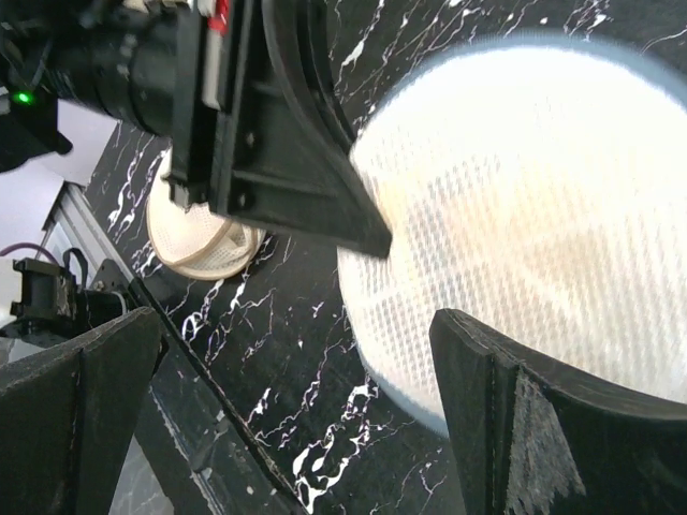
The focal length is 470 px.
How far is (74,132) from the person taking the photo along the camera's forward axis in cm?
70.8

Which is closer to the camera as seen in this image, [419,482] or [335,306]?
[419,482]

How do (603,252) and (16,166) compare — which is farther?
(16,166)

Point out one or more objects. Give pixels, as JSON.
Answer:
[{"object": "mesh", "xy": [560, 214]}]

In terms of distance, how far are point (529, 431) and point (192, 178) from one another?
16.8 cm

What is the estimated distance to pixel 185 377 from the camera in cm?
48.7

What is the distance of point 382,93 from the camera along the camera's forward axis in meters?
0.41

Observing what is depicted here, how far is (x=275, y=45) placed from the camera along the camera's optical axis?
179mm

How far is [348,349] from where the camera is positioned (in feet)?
1.24

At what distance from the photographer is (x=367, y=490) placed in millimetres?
343

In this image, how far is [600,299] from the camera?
0.547 feet

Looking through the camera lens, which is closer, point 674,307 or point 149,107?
point 674,307

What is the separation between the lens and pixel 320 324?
40.0 centimetres

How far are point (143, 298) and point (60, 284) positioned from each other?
0.330 feet

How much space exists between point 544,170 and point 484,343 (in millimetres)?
88

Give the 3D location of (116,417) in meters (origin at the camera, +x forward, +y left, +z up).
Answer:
(0.111, 0.056, -0.040)

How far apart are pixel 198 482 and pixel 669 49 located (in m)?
0.51

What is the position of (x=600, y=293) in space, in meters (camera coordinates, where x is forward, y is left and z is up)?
(0.167, -0.090, -0.013)
